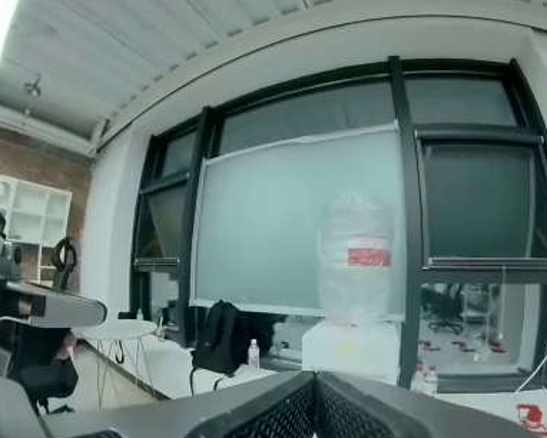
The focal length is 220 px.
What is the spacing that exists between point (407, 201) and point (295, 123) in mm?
1073

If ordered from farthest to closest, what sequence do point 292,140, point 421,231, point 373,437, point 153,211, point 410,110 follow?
point 153,211 > point 292,140 > point 410,110 > point 421,231 > point 373,437

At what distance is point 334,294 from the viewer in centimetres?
63.2

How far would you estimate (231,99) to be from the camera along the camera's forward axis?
205.1cm

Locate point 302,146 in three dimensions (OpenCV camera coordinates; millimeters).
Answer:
(199, -524, 1564)

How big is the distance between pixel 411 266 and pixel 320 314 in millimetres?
611

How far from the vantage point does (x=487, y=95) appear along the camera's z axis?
103.6 cm

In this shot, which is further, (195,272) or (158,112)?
(158,112)

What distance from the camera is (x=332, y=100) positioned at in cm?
160.5

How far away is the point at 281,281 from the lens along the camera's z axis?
4.603 ft

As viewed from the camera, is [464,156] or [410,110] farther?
[410,110]

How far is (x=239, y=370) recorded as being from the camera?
3.976 feet

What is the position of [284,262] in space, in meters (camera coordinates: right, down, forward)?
(0.067, 0.287, 1.423)

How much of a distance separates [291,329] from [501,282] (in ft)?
4.289

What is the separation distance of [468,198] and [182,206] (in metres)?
2.266

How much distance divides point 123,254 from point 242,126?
1.788 meters

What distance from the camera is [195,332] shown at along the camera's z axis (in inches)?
66.27

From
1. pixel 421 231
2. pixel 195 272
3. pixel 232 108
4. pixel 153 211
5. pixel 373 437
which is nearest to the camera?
pixel 373 437

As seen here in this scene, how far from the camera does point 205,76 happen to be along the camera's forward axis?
1811 millimetres

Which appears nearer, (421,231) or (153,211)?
(421,231)

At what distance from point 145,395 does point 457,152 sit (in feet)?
9.426

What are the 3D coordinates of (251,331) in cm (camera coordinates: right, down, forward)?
(-18.4, 80.1, 144.3)

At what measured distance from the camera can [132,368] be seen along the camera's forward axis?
59.89 inches
